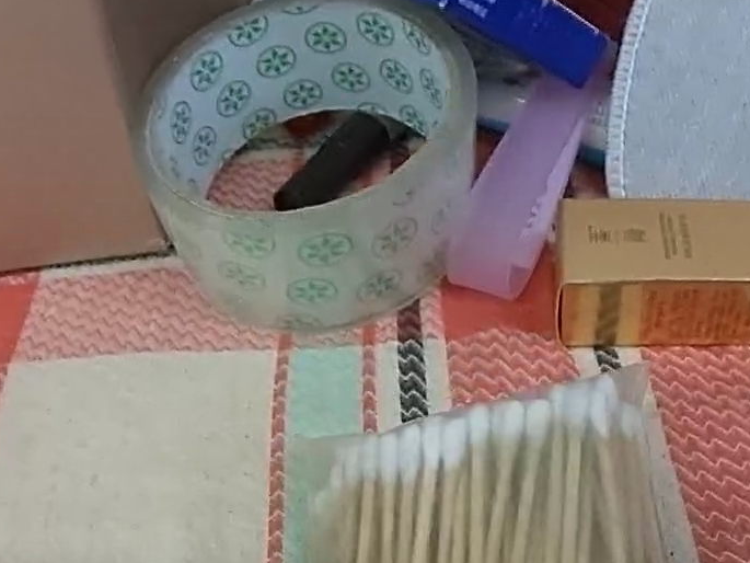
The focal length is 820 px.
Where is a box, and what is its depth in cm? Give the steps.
Location: (642, 269)
Opposite edges: (718, 202), (718, 344)
Size in pixels = 344 - 202 = 142 px
Actual size: about 3.6 cm
Depth = focal length * actual size / size in pixels = 820 * 3.6 / 142 = 20.8 cm
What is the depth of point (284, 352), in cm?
20.4
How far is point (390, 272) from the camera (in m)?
0.201
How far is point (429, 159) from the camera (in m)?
0.185
